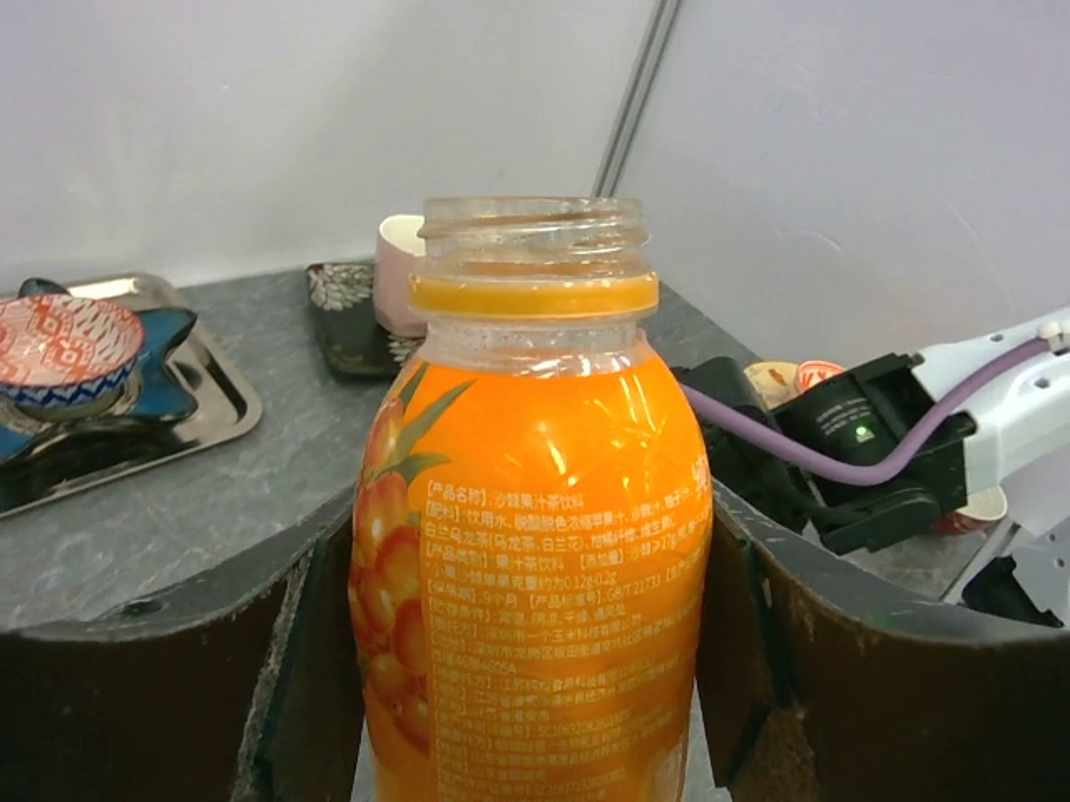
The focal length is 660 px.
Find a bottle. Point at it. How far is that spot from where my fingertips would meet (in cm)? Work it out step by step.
Where the fingertips would meet: pixel (537, 485), depth ≈ 14.9 cm
Bottle: pixel (532, 513), depth ≈ 8.8 cm
Ahead = object depth − fingertip depth = 8.8 − 14.9 = -6.1 cm
Right of the fingertips ≈ 0.0 cm
Down from the fingertips ≈ -0.4 cm
Total distance = √(ahead² + right² + down²) = √((-6.1)² + 0.0² + (-0.4)²) = 6.1 cm
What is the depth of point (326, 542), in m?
0.10
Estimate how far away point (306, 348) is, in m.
0.67
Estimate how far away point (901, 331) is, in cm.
80.6
